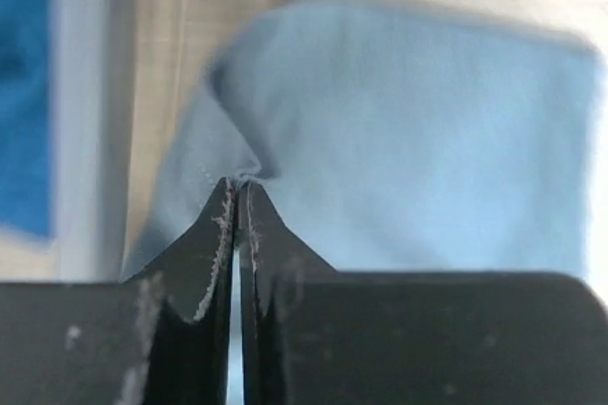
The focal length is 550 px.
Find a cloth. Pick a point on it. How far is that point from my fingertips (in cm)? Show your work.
Where the fingertips would meet: at (240, 191), depth ≈ 14.9 cm
Cloth: at (413, 138), depth ≈ 19.5 cm
Ahead = object depth − fingertip depth = 19.5 − 14.9 = 4.6 cm
Right of the fingertips ≈ 6.1 cm
Down from the fingertips ≈ -1.3 cm
Total distance = √(ahead² + right² + down²) = √(4.6² + 6.1² + (-1.3)²) = 7.7 cm
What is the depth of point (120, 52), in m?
0.200
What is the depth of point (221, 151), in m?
0.207
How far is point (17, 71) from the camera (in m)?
0.191
